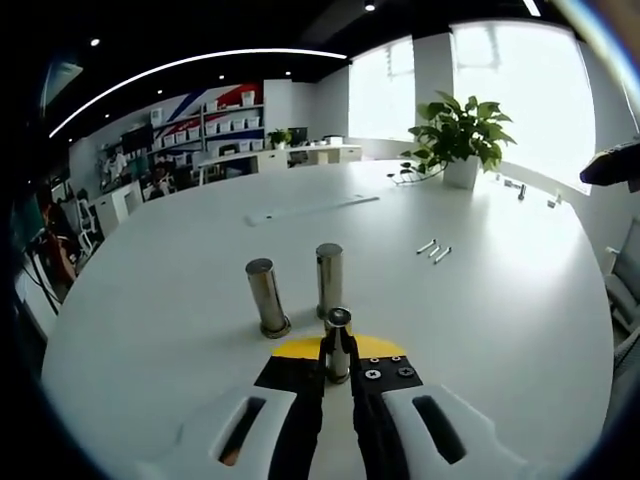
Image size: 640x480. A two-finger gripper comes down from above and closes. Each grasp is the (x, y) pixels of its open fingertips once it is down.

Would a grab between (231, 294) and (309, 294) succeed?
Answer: Yes

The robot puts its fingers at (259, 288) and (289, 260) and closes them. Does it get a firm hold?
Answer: No

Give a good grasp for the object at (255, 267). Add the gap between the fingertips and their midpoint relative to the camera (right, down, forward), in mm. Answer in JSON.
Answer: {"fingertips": [[249, 317], [280, 281]], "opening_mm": 44, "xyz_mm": [-50, 41, 148]}

